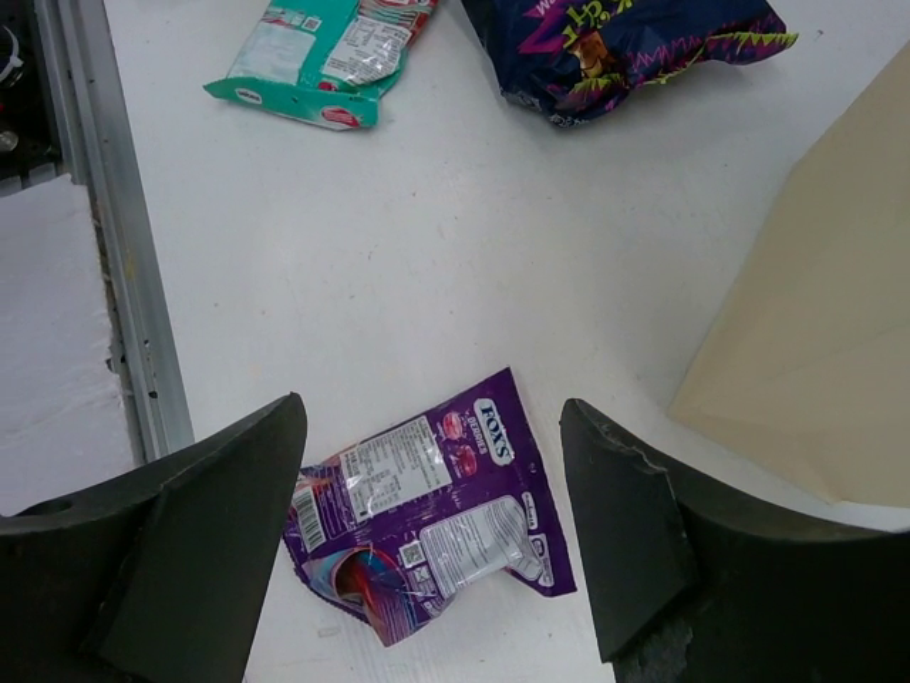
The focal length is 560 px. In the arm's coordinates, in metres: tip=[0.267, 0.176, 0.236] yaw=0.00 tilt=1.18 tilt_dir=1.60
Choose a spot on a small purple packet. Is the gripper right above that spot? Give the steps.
Small purple packet: pixel (427, 527)
Going straight down, the gripper lands at: (466, 468)
Offset right in the picture ≈ -0.022 m
Offset up in the picture ≈ -0.033 m
Picture right, in the arm's axes = (cos(yaw), sin(yaw)) = (cos(0.00), sin(0.00)) = (1.000, 0.000)
Picture up, in the arm's axes = (-sin(yaw), cos(yaw)) = (0.000, 1.000)
Move = offset right · picture right + offset up · picture up = -0.022 · (1.000, 0.000) + (-0.033) · (0.000, 1.000) = (-0.022, -0.033) m
New position = tip + move = (0.267, 0.176) + (-0.022, -0.033) = (0.245, 0.143) m
Length of the move = √((-0.022)² + (-0.033)²) = 0.040 m
Lined up (within 0.02 m)? 0.040 ≥ 0.02, so no
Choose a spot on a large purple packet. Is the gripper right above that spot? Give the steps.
Large purple packet: pixel (626, 43)
Going straight down, the gripper lands at: (466, 468)
Offset right in the picture ≈ 0.105 m
Offset up in the picture ≈ 0.266 m
Picture right, in the arm's axes = (cos(yaw), sin(yaw)) = (cos(0.00), sin(0.00)) = (1.000, 0.000)
Picture up, in the arm's axes = (-sin(yaw), cos(yaw)) = (0.000, 1.000)
Move = offset right · picture right + offset up · picture up = 0.105 · (1.000, 0.000) + 0.266 · (0.000, 1.000) = (0.105, 0.266) m
New position = tip + move = (0.267, 0.176) + (0.105, 0.266) = (0.372, 0.442) m
Length of the move = √(0.105² + 0.266²) = 0.286 m
Lined up (within 0.02 m)? 0.286 ≥ 0.02, so no
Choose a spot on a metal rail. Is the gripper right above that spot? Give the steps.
Metal rail: pixel (128, 285)
Going straight down, the gripper lands at: (466, 468)
Offset right in the picture ≈ -0.266 m
Offset up in the picture ≈ 0.142 m
Picture right, in the arm's axes = (cos(yaw), sin(yaw)) = (cos(0.00), sin(0.00)) = (1.000, 0.000)
Picture up, in the arm's axes = (-sin(yaw), cos(yaw)) = (0.000, 1.000)
Move = offset right · picture right + offset up · picture up = -0.266 · (1.000, 0.000) + 0.142 · (0.000, 1.000) = (-0.266, 0.142) m
New position = tip + move = (0.267, 0.176) + (-0.266, 0.142) = (0.001, 0.318) m
Length of the move = √((-0.266)² + 0.142²) = 0.302 m
Lined up (within 0.02 m)? 0.302 ≥ 0.02, so no
